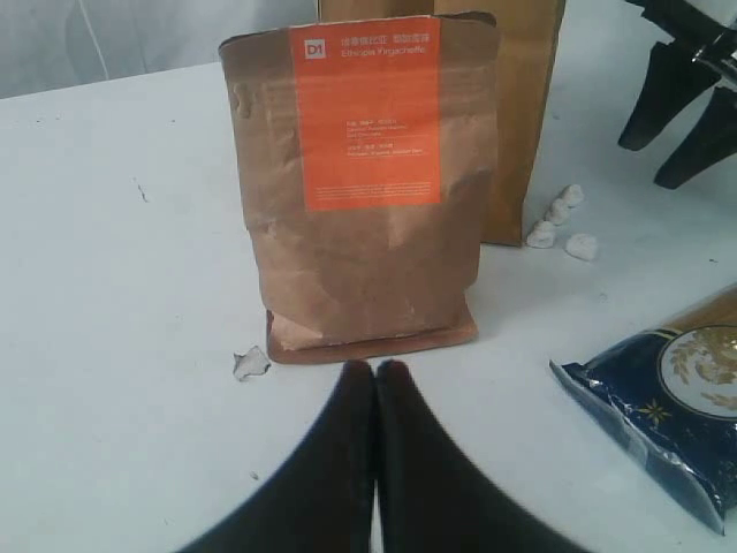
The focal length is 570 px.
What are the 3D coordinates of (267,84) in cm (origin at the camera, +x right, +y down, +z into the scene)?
(-4.4, -7.5, 25.5)

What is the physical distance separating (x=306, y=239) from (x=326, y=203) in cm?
2.0

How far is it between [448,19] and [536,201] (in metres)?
0.242

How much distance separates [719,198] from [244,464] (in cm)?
41.4

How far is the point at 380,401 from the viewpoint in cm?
9.6

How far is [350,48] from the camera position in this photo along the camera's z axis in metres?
0.251

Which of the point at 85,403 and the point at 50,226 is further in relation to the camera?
the point at 50,226

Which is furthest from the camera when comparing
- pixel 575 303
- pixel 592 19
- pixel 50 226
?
pixel 592 19

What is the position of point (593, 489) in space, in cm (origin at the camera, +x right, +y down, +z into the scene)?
(10.5, 11.0, 26.5)

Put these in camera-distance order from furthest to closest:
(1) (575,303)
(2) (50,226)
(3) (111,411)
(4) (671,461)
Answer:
1. (2) (50,226)
2. (1) (575,303)
3. (3) (111,411)
4. (4) (671,461)

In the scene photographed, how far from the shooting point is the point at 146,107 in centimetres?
58.9

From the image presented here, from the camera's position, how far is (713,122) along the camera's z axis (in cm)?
36.7

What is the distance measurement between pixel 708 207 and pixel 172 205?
0.422 m

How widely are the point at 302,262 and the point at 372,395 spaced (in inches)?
7.36

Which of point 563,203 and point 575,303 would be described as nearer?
point 575,303

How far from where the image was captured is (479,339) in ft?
1.116

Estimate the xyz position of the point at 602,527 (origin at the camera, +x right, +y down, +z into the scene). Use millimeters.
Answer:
(103, 121, 251)

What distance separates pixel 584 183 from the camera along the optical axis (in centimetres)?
48.0

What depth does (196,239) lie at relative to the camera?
1.369 feet

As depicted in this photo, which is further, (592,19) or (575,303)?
(592,19)

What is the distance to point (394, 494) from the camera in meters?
0.072

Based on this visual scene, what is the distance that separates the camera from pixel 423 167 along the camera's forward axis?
0.900 feet

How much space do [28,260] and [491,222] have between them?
321mm
